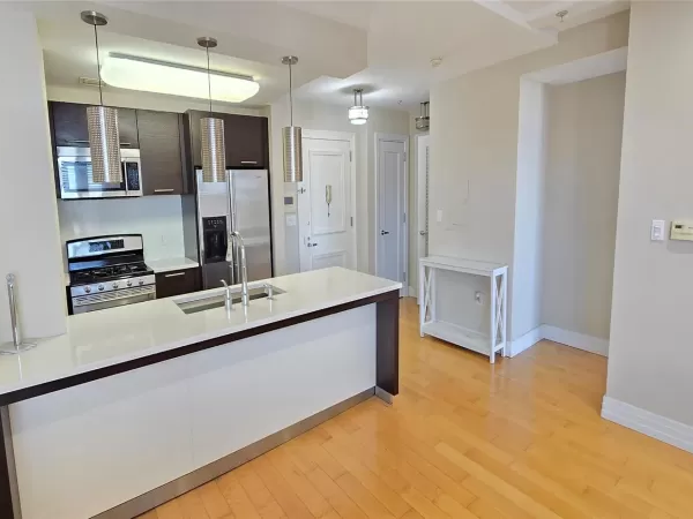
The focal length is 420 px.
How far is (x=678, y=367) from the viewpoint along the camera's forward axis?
2.51 metres

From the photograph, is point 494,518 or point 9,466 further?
point 494,518

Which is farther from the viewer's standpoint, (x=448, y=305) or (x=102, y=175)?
(x=448, y=305)

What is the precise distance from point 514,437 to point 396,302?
1101 millimetres

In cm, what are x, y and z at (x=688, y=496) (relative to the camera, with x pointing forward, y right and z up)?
(215, 170, -118)

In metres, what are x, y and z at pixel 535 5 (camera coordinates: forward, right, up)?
(2.69, 1.19, 1.61)

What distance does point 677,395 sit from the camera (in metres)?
2.53

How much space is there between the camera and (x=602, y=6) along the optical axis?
268 centimetres

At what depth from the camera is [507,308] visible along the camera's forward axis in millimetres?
3821

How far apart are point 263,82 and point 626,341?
10.8 ft

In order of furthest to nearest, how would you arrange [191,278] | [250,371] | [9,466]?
[191,278] → [250,371] → [9,466]

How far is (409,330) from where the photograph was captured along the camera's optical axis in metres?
4.59

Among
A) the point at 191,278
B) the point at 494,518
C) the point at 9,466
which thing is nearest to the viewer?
the point at 9,466

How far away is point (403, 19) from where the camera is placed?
258cm

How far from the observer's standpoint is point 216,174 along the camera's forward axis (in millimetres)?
2336

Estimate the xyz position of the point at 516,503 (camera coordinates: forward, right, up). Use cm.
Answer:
(209, 83, -120)

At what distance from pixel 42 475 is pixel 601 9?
3993 mm

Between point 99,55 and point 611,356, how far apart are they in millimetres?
3969

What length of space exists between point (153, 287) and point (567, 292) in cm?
384

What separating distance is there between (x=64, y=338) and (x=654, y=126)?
3378mm

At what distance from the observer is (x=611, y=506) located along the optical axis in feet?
6.80

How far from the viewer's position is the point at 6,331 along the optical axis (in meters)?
1.91

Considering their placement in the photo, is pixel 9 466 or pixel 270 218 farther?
pixel 270 218
